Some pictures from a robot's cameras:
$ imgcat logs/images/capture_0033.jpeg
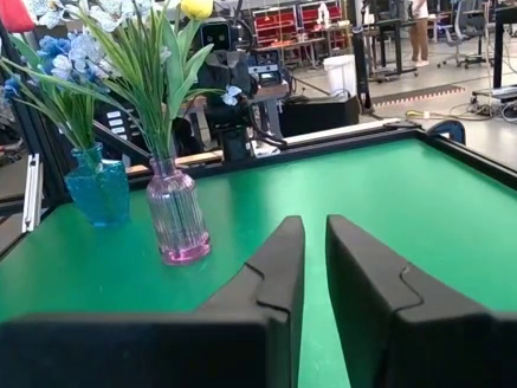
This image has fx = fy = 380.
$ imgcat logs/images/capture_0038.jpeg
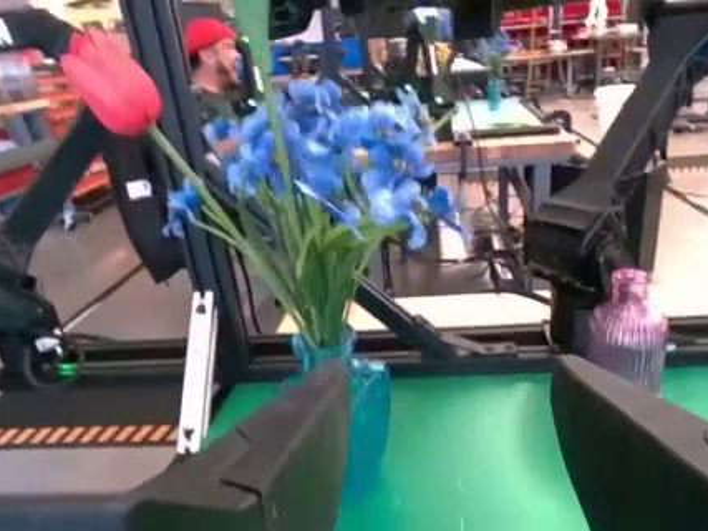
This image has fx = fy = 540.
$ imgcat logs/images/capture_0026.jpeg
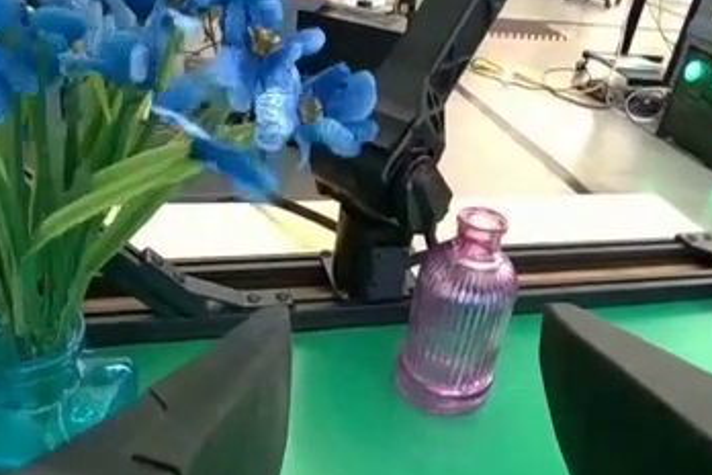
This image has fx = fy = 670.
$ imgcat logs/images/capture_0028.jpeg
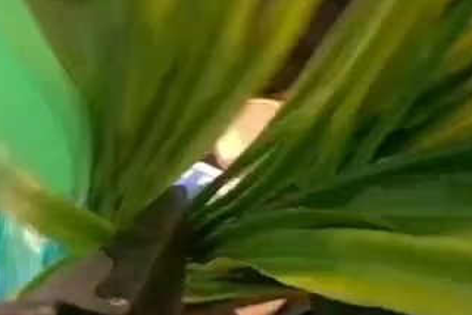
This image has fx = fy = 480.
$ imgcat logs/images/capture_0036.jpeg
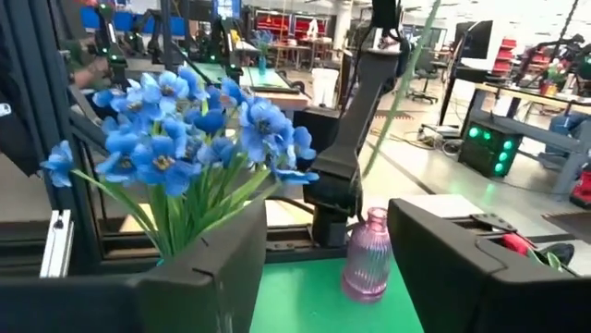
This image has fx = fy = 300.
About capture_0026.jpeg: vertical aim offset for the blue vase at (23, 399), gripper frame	94 mm down
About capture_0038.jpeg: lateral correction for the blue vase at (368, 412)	Left
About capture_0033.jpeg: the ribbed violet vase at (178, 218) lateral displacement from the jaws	125 mm to the left
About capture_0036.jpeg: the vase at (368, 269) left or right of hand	Right
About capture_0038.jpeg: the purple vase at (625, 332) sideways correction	171 mm to the right
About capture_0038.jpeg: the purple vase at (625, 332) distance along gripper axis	289 mm
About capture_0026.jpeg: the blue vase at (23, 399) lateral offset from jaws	134 mm to the left
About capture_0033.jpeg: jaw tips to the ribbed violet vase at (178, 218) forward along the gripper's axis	312 mm
